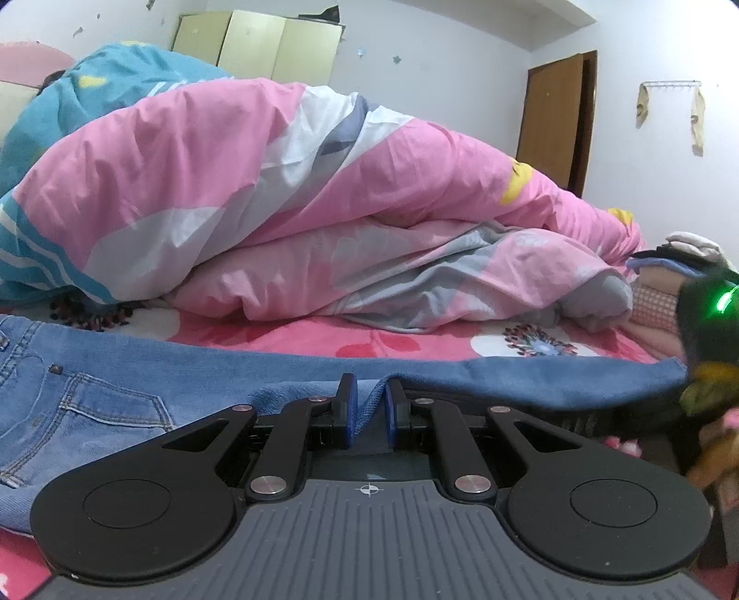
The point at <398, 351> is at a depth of 0.38 m.
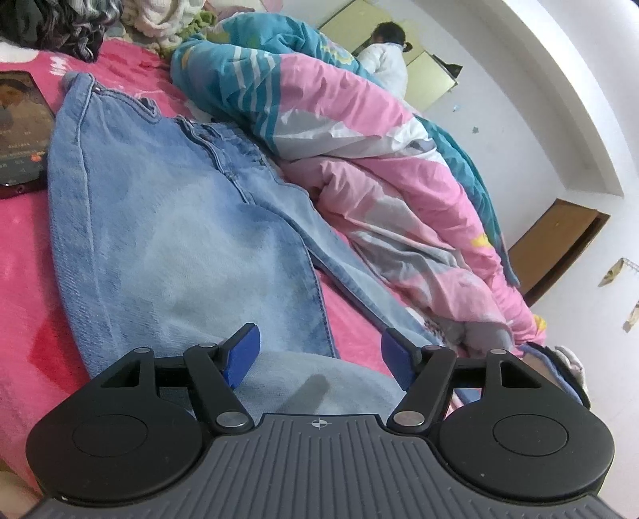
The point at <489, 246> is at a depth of 0.67 m.
